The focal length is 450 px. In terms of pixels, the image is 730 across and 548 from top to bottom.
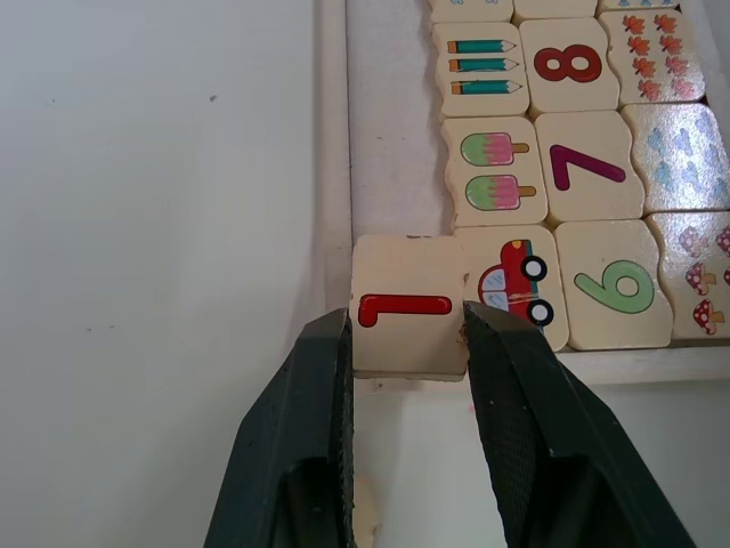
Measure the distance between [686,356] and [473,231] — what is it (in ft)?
0.21

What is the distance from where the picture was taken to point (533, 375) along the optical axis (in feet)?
0.23

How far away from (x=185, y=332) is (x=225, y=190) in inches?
1.70

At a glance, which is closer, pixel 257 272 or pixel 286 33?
pixel 257 272

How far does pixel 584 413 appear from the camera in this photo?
6.3 cm

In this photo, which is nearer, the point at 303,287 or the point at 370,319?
the point at 370,319

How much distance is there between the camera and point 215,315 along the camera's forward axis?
0.405 ft

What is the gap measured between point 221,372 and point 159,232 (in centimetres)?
4.6

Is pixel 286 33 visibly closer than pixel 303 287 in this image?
No

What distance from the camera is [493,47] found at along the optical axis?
0.14 meters

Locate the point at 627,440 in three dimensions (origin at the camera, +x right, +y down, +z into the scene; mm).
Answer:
(36, 23, 61)

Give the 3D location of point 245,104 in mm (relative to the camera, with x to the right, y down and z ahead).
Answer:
(-38, -53, 142)

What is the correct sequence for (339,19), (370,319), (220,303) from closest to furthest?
(370,319) → (220,303) → (339,19)

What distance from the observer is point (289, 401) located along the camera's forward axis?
6.6 centimetres

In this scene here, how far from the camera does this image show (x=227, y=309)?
0.12 metres

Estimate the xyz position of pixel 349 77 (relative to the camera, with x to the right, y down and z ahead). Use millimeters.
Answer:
(-5, -63, 143)

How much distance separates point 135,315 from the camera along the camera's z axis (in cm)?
12.4

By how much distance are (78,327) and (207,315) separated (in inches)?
1.41

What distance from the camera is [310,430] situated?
0.200ft

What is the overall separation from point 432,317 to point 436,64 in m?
0.09

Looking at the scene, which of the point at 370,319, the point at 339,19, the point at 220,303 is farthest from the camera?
the point at 339,19

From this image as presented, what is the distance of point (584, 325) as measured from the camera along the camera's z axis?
117 mm

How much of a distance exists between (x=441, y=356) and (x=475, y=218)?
4.7cm
